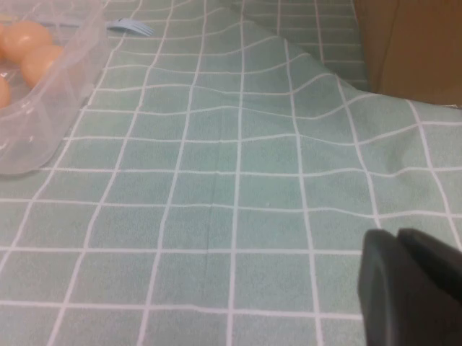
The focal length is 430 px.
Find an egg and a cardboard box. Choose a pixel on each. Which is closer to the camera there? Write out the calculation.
Egg: at (39, 60), depth ≈ 39.0 cm
Cardboard box: at (411, 37), depth ≈ 33.9 cm
Comparison: 33.9 < 39.0
Closer: cardboard box
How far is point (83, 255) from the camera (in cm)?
27.5
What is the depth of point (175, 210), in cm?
30.0
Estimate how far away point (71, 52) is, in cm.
35.6
